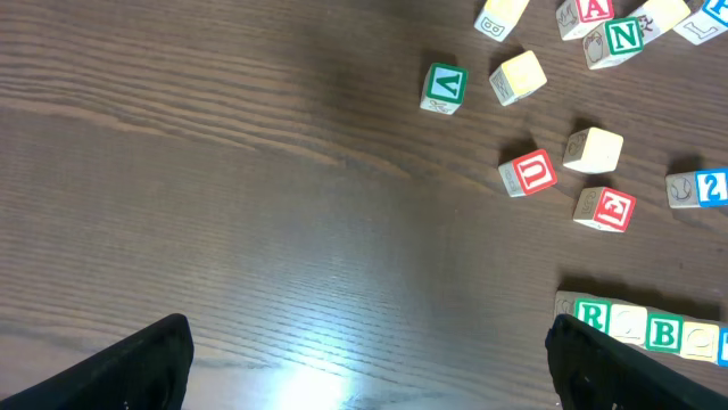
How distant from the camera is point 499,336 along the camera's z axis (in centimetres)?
32.3

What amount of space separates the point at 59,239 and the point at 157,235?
0.277 feet

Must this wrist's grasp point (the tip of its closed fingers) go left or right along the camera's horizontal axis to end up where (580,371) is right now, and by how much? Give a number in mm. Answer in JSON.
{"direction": "right", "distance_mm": 46}

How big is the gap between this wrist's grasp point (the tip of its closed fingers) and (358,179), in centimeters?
23.6

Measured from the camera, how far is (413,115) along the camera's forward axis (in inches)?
12.90

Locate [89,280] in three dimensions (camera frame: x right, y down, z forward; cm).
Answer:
(-24.0, 6.5, 31.6)

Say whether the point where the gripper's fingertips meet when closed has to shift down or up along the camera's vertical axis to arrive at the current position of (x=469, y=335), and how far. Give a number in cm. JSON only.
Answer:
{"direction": "down", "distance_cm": 7.9}

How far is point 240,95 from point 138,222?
0.142m

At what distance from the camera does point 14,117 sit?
31.9 cm

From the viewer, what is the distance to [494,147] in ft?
1.077

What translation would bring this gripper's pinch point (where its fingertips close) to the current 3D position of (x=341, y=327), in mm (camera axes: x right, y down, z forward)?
(-21, 71, 225)

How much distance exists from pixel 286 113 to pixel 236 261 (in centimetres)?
13.6

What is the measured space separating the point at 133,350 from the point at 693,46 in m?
0.469

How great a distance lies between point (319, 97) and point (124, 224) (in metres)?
0.202

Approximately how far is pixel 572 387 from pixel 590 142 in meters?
0.274

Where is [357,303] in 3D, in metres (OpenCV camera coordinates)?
(-0.008, 0.085, 0.321)

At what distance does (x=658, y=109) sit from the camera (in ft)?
1.094

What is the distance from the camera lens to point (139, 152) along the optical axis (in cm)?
32.1

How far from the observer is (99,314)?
1.035 ft

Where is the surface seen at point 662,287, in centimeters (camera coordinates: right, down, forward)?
(26.5, 7.3, 32.8)

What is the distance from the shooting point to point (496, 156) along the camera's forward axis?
32.8 centimetres

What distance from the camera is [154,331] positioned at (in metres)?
0.084
